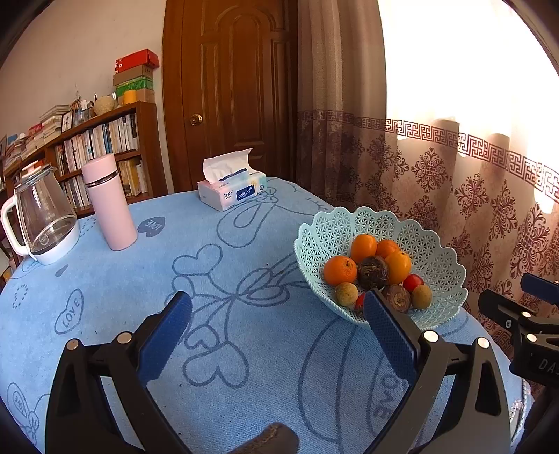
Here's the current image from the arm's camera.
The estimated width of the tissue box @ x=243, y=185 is 2.5 inches.
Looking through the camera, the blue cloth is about 6.8 inches away.
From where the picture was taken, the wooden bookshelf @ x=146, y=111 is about 33.7 inches away.
